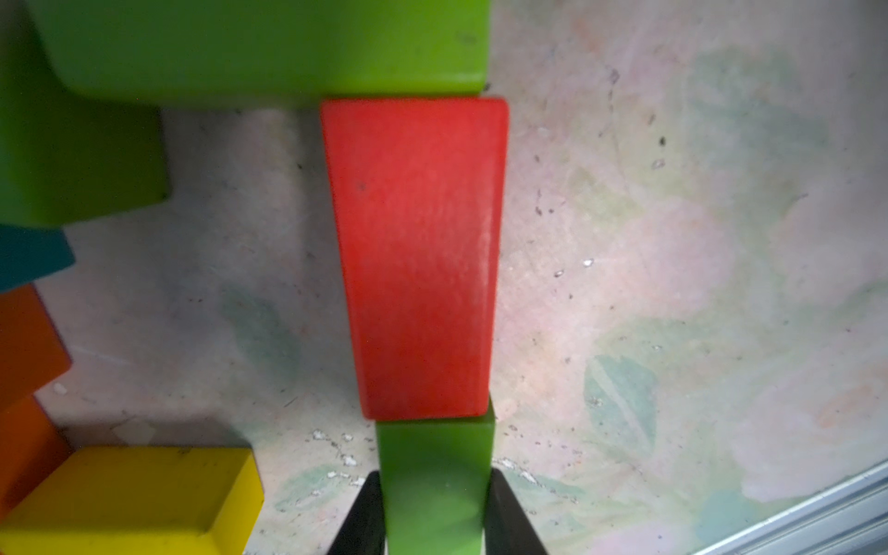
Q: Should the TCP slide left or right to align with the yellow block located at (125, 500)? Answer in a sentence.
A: To reach the yellow block located at (125, 500), the hand has to go left.
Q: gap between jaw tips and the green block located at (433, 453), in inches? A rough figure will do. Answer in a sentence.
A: The gap between the jaw tips and the green block located at (433, 453) is about 1 in.
